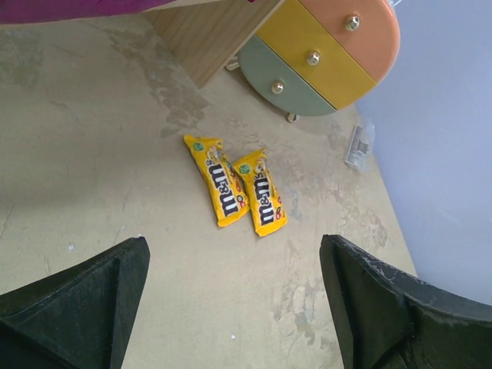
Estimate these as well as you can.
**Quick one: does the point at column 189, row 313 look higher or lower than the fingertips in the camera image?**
lower

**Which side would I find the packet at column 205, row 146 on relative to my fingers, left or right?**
left

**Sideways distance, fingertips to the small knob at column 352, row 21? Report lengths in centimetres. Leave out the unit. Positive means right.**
14.4

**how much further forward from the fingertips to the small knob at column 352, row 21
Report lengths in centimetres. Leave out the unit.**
38.6

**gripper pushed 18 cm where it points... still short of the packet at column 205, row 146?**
yes

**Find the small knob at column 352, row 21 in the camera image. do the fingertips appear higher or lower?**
lower

